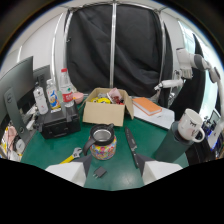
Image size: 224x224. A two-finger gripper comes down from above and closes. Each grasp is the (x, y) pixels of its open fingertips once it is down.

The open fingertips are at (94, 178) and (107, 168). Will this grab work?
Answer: Yes

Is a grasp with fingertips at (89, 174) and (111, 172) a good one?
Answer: Yes

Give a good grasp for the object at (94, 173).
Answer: [[95, 168], [105, 177]]

